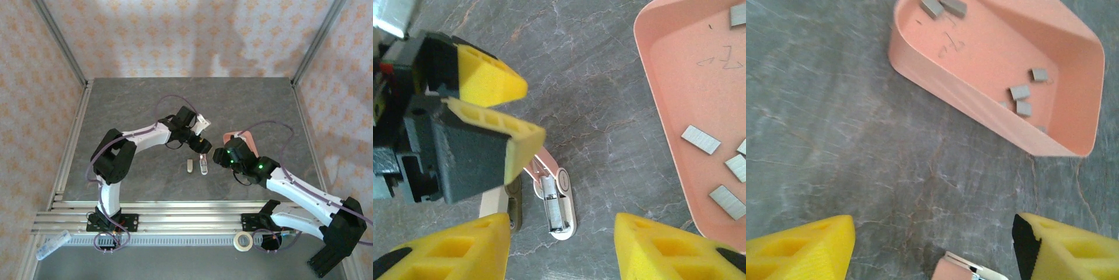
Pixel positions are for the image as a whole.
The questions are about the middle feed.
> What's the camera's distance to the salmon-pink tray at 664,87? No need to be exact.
Approx. 199 millimetres.
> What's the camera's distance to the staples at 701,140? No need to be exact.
Approx. 177 millimetres.
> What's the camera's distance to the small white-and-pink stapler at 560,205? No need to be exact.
Approx. 211 millimetres.
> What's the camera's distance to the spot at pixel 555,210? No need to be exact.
Approx. 211 millimetres.
